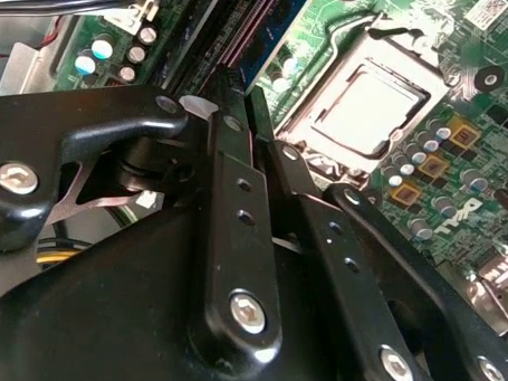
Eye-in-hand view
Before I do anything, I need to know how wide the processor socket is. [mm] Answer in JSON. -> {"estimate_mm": 54}
